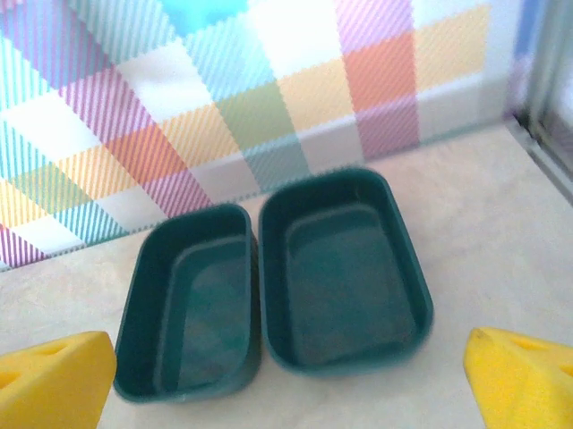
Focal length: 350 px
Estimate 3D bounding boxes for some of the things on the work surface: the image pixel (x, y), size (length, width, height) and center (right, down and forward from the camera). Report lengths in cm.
- dark green plastic tray: [345, 290], [23.8, 16.3, 6.4], [5.9, 6.4, 40.6] cm

